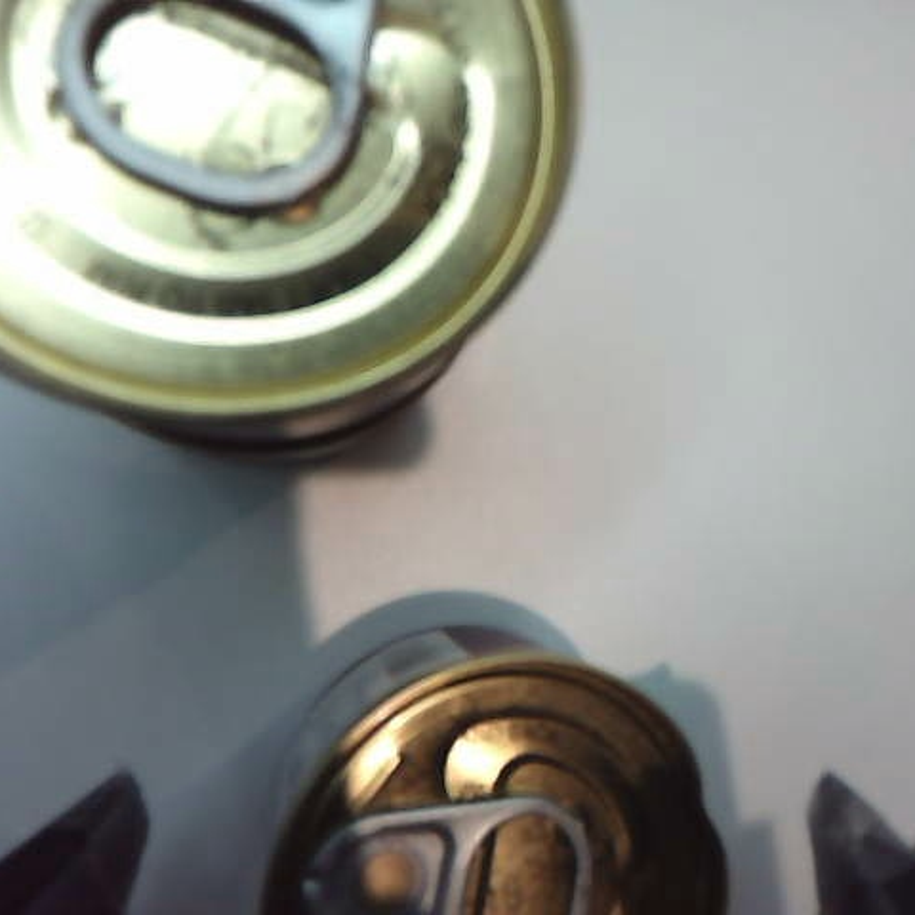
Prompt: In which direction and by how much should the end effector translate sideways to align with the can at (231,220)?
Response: Left 1.5 centimetres

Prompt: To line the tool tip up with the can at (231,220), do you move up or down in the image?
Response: Up

